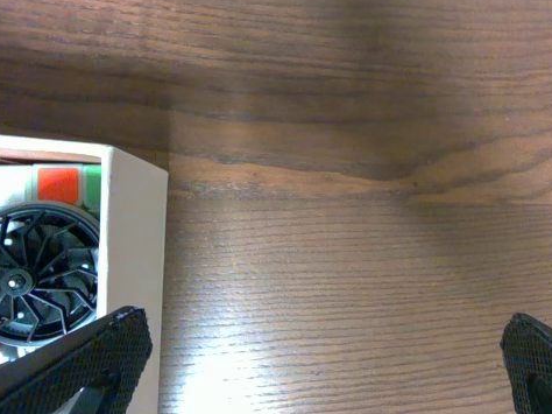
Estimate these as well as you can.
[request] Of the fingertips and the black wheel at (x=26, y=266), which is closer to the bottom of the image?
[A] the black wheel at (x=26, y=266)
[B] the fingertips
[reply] [B] the fingertips
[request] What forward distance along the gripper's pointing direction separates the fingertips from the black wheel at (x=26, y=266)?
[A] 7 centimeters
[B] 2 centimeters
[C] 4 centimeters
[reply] [C] 4 centimeters
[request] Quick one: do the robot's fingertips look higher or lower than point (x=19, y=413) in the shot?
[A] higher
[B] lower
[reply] [A] higher
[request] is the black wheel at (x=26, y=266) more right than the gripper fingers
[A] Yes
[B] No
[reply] [B] No
